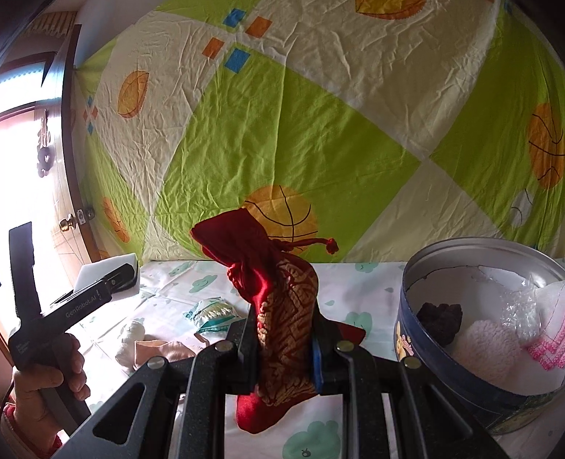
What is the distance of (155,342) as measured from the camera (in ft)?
0.733

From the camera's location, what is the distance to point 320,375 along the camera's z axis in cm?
6.5

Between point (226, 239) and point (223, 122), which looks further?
point (223, 122)

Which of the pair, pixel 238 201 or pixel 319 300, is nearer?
pixel 319 300

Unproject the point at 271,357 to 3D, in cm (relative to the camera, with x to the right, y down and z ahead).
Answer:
(-0.4, 5.1, 7.8)

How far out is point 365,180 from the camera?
30.8 centimetres

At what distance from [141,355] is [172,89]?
45.6cm

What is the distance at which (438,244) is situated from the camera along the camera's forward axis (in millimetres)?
256

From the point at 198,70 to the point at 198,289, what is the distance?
41.6 cm

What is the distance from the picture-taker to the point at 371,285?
0.306m

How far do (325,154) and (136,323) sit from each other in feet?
1.221

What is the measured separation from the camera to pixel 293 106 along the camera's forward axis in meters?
0.294

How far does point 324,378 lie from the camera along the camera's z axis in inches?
2.49

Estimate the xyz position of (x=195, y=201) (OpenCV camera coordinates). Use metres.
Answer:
(-0.171, -0.056, 0.416)

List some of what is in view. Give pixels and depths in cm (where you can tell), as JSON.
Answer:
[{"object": "pink fluffy cloth", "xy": [495, 352]}, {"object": "round blue tin", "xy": [418, 344], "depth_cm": 13.4}, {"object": "small printed packet", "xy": [212, 312], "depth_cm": 26.0}]

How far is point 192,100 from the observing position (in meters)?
0.338

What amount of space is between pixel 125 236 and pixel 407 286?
0.755 m
